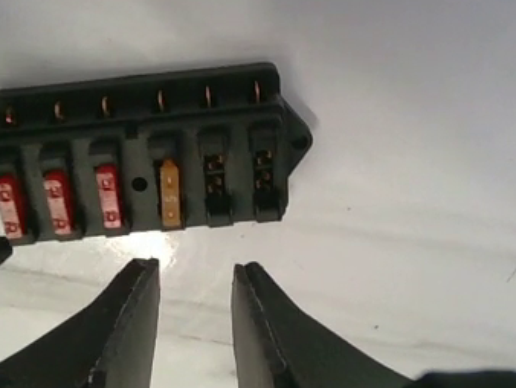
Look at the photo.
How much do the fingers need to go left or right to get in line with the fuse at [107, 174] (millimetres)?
Compared with the fingertips, the fuse at [107, 174] sits off to the side by 25 millimetres to the left.
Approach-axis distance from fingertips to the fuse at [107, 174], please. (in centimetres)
In the pointing direction, the distance still to close between the jaws and the fuse at [107, 174] is 4.6 centimetres.
